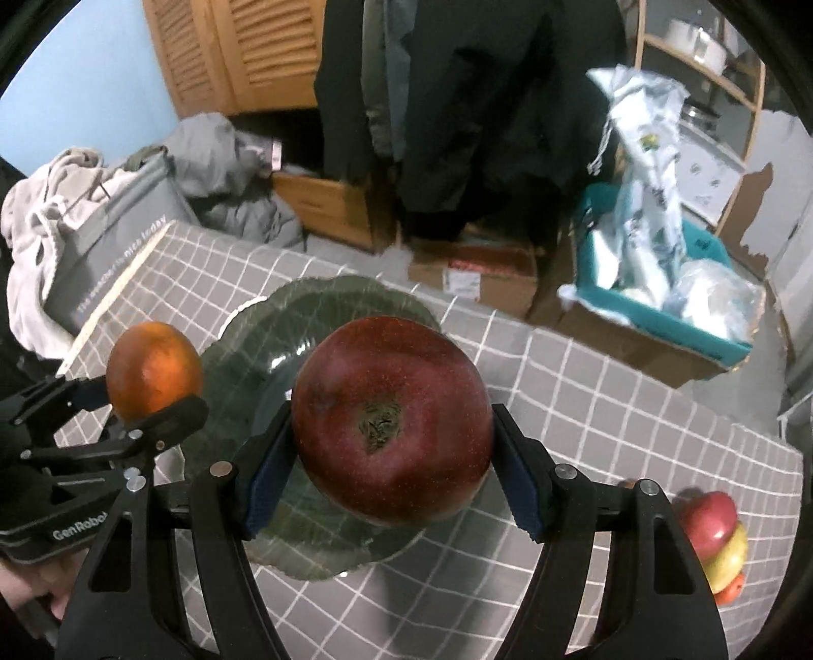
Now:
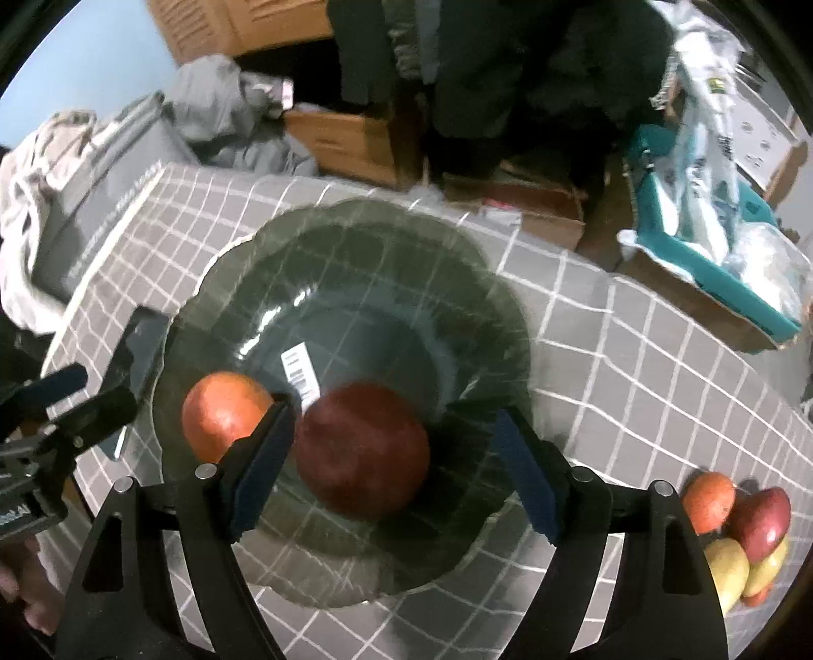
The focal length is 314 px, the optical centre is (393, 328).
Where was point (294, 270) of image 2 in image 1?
[283, 327]
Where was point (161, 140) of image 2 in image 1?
[167, 198]
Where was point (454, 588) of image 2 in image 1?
[402, 567]
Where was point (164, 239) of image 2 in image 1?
[170, 291]
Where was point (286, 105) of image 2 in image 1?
[275, 167]
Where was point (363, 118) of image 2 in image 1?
[342, 185]
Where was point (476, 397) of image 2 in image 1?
hidden
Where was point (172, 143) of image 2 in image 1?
[176, 202]
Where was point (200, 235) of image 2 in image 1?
[204, 292]
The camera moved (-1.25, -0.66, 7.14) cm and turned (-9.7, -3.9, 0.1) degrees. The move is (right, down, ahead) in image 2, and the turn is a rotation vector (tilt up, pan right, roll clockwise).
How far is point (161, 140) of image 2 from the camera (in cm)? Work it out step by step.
Same point in image 1: (167, 198)
Lens distortion: too large to triangulate
Estimated depth ≈ 32.0 cm
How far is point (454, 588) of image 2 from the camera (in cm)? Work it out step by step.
Same point in image 1: (402, 567)
Lens distortion: too large to triangulate
Estimated depth ≈ 12.8 cm
